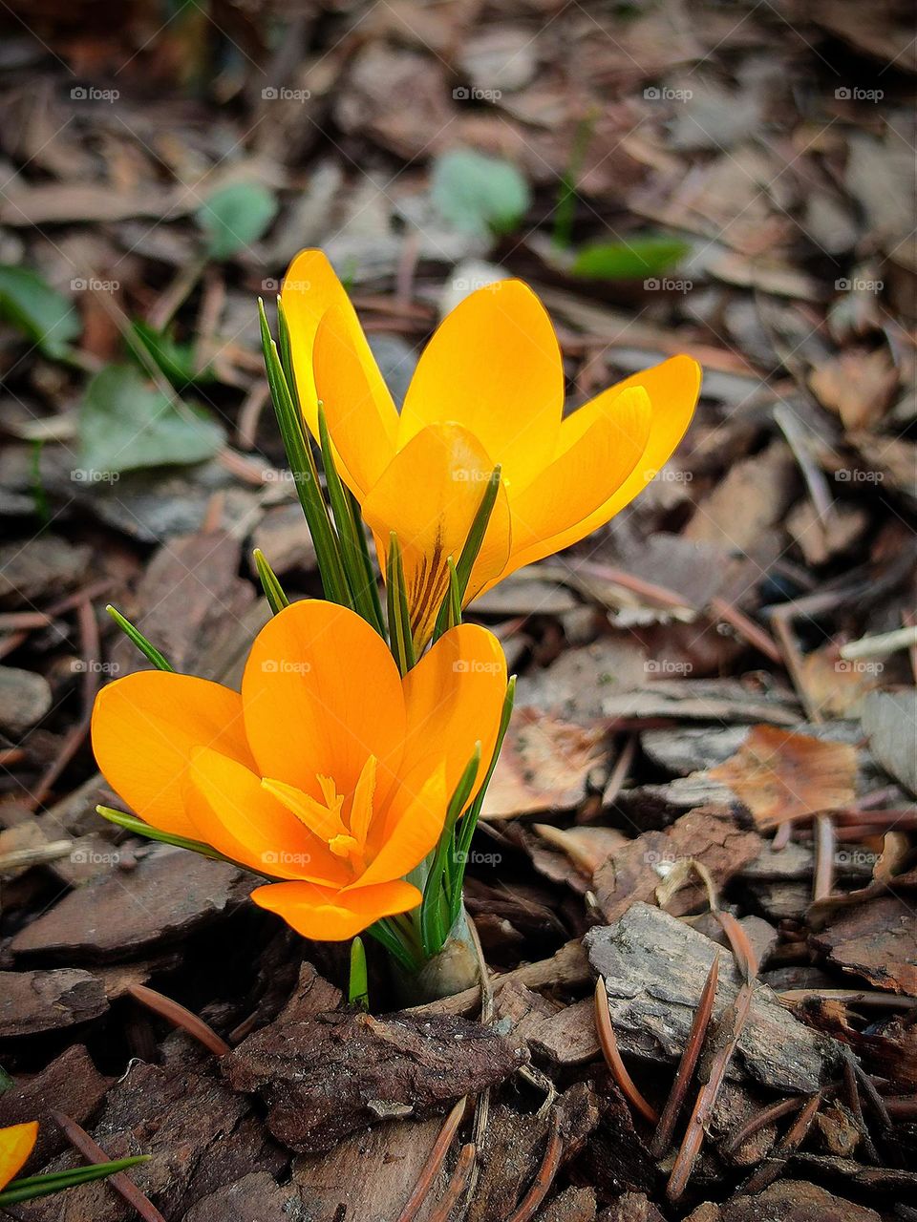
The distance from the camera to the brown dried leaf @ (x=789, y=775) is 25.4cm.
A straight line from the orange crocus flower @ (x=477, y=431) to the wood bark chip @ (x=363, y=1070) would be 9.3cm long.
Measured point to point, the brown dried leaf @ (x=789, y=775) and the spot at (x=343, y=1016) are 9.5cm apart.
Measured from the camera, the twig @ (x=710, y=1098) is 20.5cm away.
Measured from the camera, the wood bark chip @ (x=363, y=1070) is 19.8cm away.
